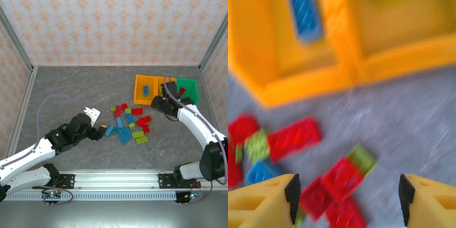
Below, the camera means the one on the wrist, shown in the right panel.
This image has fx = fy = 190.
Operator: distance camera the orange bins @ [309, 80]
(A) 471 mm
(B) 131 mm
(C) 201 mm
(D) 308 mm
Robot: C
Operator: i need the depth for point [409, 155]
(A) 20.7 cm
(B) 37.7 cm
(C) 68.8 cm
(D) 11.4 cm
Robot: A
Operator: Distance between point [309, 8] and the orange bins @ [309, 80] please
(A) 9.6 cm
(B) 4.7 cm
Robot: A
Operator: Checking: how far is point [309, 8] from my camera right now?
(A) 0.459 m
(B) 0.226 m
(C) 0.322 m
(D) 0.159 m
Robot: B
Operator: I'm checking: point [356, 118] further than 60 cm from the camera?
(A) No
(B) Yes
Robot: A
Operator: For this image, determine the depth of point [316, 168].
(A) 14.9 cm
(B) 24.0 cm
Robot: B
